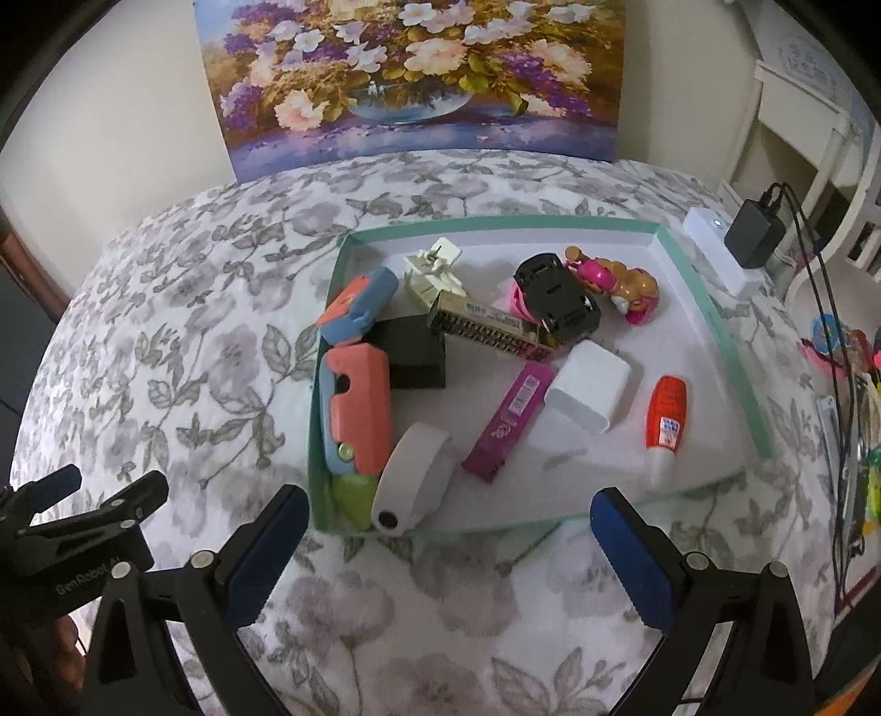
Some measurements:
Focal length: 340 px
Operator: If arms enter from the left and right edges of the photo and the nearer arm always does the grasp, should the right arm take the white block located at (589, 385)?
Robot: yes
Operator: Horizontally in the camera view, the space between the purple tube and the orange bottle located at (663, 424) lies on which side of the purple tube, left or right?
Robot: right
